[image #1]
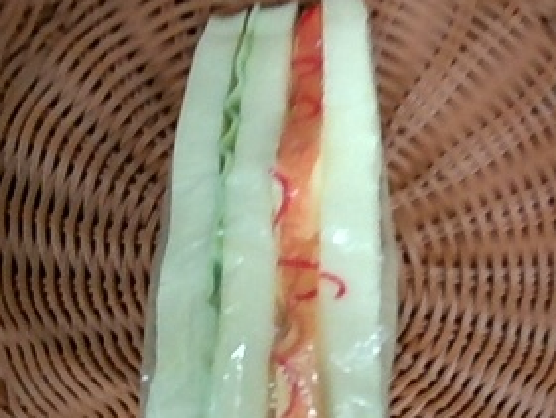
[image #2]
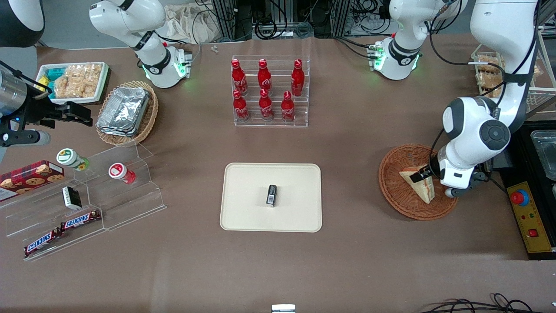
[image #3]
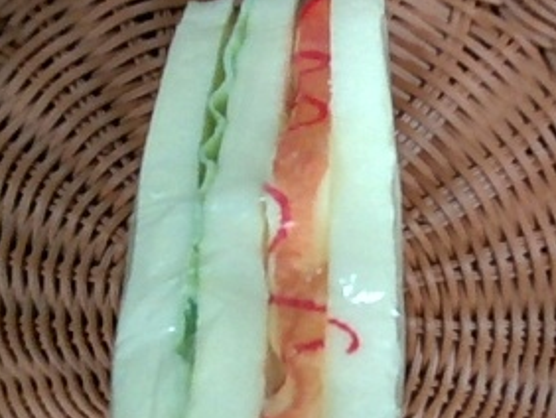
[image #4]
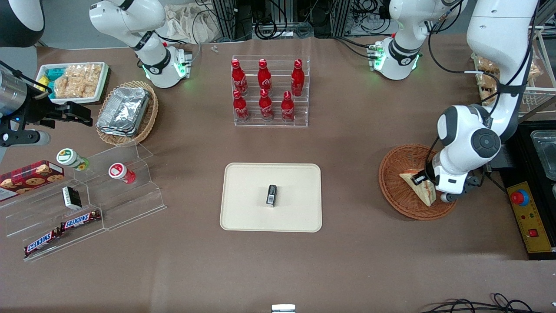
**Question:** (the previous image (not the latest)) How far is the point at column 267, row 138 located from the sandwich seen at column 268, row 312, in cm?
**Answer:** Approximately 3.4 cm.

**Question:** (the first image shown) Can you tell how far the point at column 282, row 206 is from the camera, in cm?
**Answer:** Maybe 17.0 cm.

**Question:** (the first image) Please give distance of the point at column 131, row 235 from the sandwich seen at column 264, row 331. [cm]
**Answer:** I get 10.4 cm.

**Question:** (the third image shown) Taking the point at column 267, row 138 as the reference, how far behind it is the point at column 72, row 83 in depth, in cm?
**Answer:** About 7.7 cm.

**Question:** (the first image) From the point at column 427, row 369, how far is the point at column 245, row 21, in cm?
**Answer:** approx 12.6 cm

